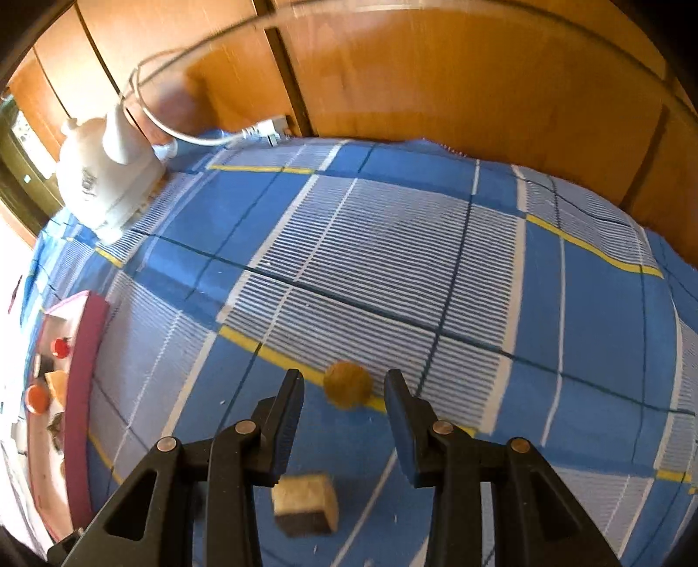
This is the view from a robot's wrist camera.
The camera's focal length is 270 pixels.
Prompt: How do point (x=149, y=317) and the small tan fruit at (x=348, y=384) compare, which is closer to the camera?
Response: small tan fruit at (x=348, y=384)

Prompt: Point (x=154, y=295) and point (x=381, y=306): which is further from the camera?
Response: point (x=154, y=295)

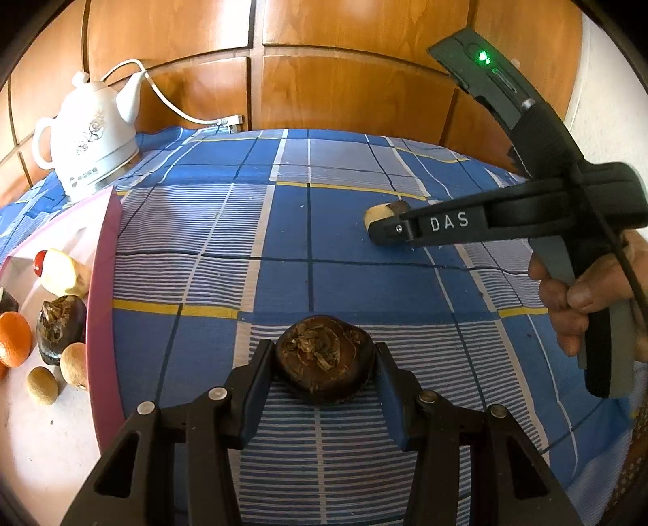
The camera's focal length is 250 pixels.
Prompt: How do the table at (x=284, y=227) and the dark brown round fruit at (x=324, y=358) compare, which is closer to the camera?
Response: dark brown round fruit

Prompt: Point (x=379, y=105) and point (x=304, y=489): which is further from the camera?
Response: point (x=379, y=105)

